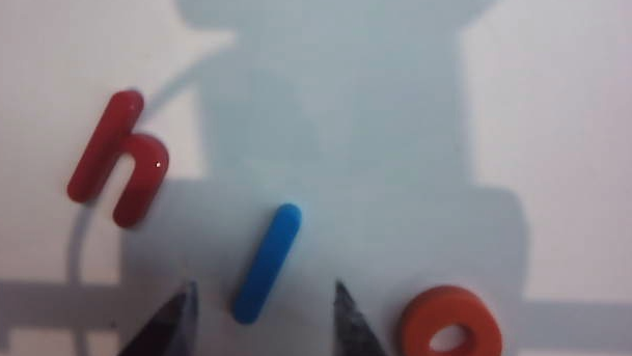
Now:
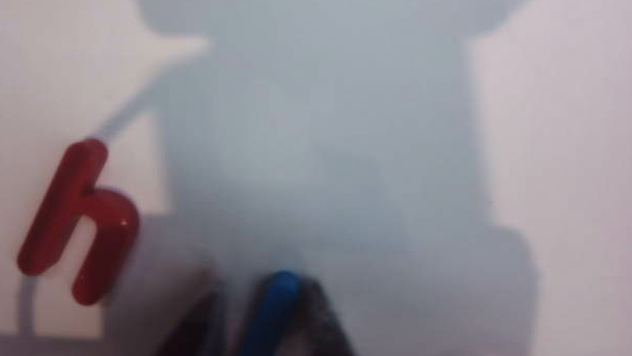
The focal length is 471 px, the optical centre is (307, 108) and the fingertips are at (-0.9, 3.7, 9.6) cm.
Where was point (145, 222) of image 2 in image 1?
[175, 164]
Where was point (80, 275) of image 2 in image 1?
[119, 201]
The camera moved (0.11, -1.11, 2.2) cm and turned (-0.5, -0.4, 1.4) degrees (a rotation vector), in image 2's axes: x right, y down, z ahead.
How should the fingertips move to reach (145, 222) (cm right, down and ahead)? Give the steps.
In image 1: (175, 164)
Lens distortion: small
Without the rotation = (175, 164) rotated by (0.5, 0.4, -1.4) degrees = (180, 163)
Parallax in y = 163 − 222 = -59 px
Pixels from centre = 163 − 108 = 55 px
Depth = (focal length × move down − pixels from centre × move ahead) / parallax = (471 × (-1.11) − 55 × 2.2) / (-59) = (-522.81 − 121) / (-59) = -643.81 / (-59) = 10.9 cm
Right of the camera = (x − centre x) × depth / focal length = (145 − 307) × 10.9 / 471 = -3.7 cm
Down from the camera = (y − centre y) × depth / focal length = (222 − 108) × 10.9 / 471 = 2.6 cm
From the fingertips = (right, down, depth) − fingertips = (-3.7, 2.6, 10.9) − (-0.9, 3.7, 9.6) = (-2.8, -1.1, 1.3) cm
Would the fingertips close on that exact spot? no
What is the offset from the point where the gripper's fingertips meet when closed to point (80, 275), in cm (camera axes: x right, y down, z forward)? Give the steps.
In image 1: (119, 201)
Lens distortion: small
Without the rotation = (119, 201) rotated by (0.5, 0.4, -1.4) degrees = (125, 201)
Parallax in y = 201 − 275 = -74 px
Pixels from centre = 201 − 108 = 93 px
Depth = (focal length × move down − pixels from centre × move ahead) / parallax = (471 × (-1.11) − 93 × 2.2) / (-74) = (-522.81 − 204.6) / (-74) = -727.41 / (-74) = 9.8 cm
Right of the camera = (x − centre x) × depth / focal length = (80 − 307) × 9.8 / 471 = -4.7 cm
Down from the camera = (y − centre y) × depth / focal length = (275 − 108) × 9.8 / 471 = 3.5 cm
From the fingertips = (right, down, depth) − fingertips = (-4.7, 3.5, 9.8) − (-0.9, 3.7, 9.6) = (-3.8, -0.2, 0.2) cm
Would the fingertips close on that exact spot? maybe
